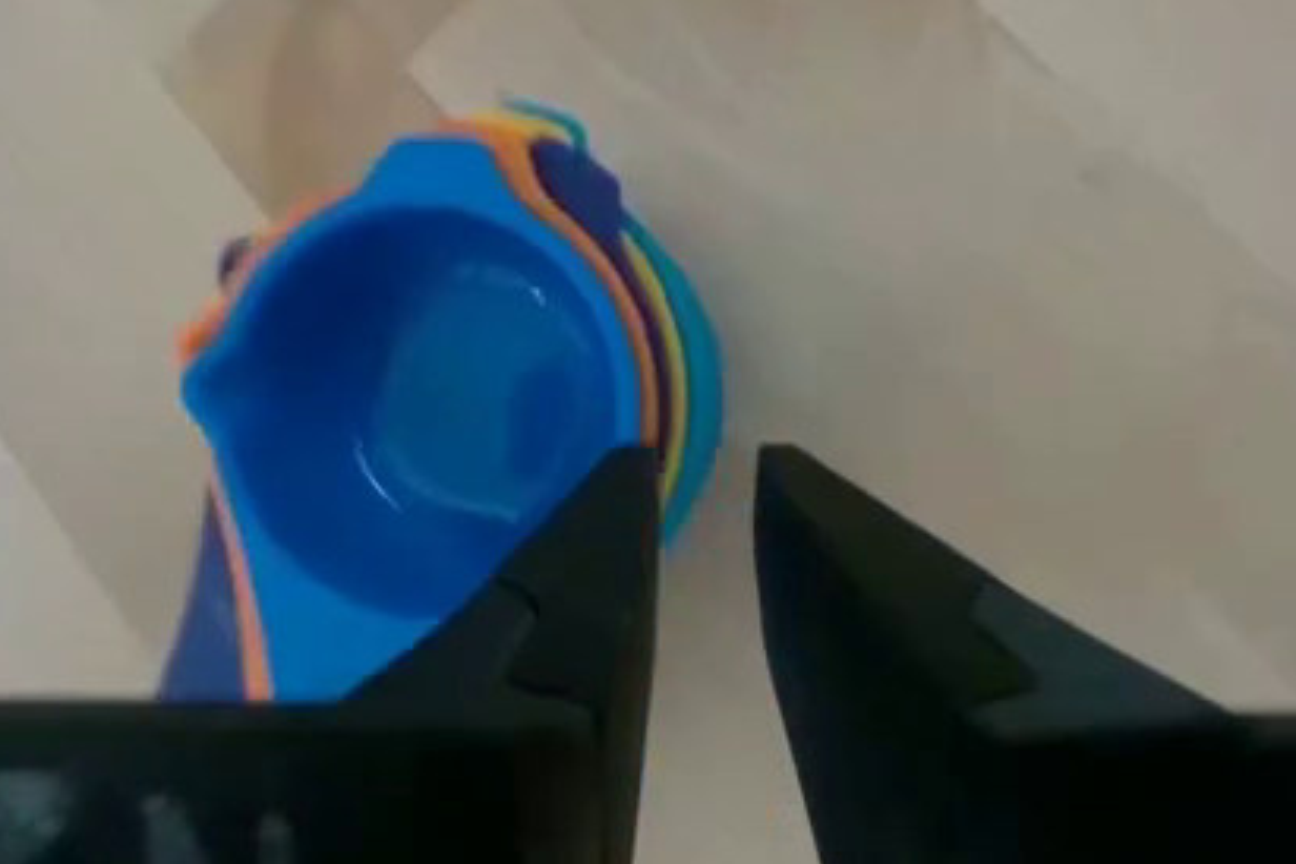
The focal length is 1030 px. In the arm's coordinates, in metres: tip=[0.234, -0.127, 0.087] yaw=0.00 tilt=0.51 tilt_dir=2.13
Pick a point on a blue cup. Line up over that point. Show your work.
Blue cup: at (433, 424)
Going straight down, the gripper lands at: (805, 432)
Error right in the image: about -0.058 m
Error up in the image: about 0.003 m
Image right, in the arm's axes = (cos(yaw), sin(yaw)) = (cos(0.00), sin(0.00)) = (1.000, 0.000)
Image up, in the arm's axes = (-sin(yaw), cos(yaw)) = (0.000, 1.000)
Move = error right * image right + error up * image up = -0.058 * (1.000, 0.000) + 0.003 * (0.000, 1.000) = (-0.058, 0.003) m
Target = tip + move = (0.234, -0.127) + (-0.058, 0.003) = (0.176, -0.124) m
Distance to move = sqrt((-0.058)^2 + 0.003^2) = 0.058 m
Lined up before the move (within 0.02 m)? 0.058 >= 0.02, so no
